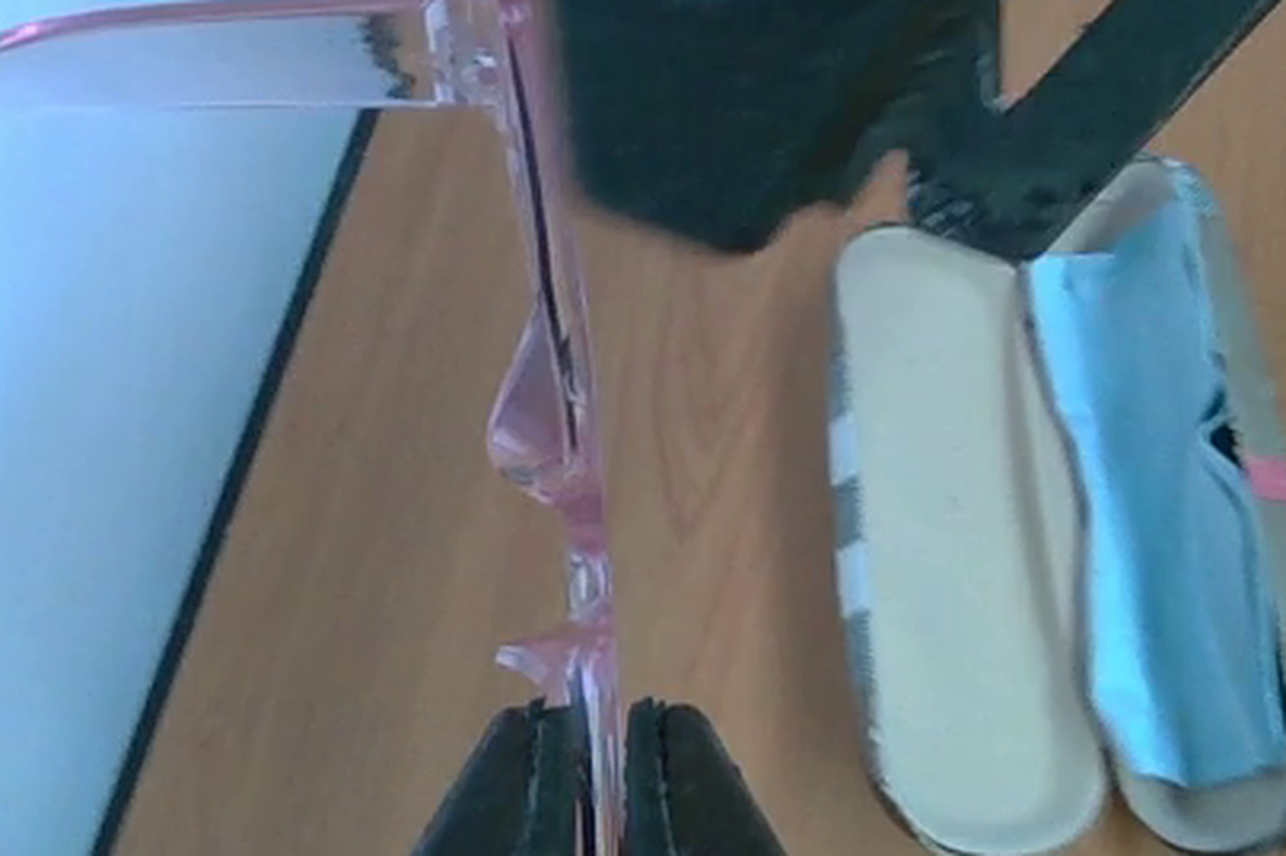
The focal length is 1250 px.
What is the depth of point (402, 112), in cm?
52.7
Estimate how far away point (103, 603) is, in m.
0.480
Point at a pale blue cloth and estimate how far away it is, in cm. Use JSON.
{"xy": [1179, 606], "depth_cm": 28.4}
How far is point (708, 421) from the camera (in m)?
0.388
